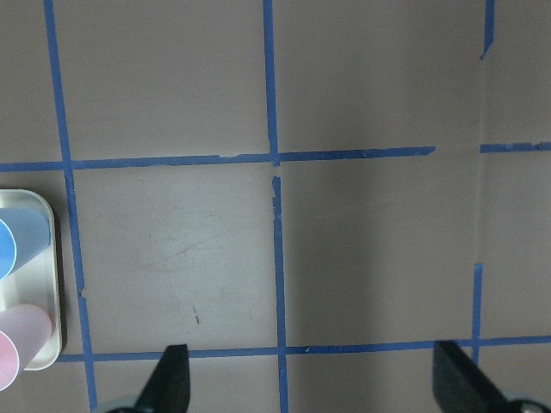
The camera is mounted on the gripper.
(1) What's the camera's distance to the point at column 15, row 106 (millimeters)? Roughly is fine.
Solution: 446 millimetres
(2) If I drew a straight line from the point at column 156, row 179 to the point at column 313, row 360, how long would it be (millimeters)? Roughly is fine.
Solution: 290 millimetres
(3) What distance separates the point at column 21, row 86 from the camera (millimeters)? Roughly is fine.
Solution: 443 millimetres
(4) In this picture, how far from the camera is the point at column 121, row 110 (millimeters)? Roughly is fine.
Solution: 447 millimetres
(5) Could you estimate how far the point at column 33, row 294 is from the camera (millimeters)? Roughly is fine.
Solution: 477 millimetres
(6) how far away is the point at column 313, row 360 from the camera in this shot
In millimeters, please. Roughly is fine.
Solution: 494 millimetres
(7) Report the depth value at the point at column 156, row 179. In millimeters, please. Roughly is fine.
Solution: 460 millimetres
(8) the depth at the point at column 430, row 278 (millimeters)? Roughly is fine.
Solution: 479 millimetres
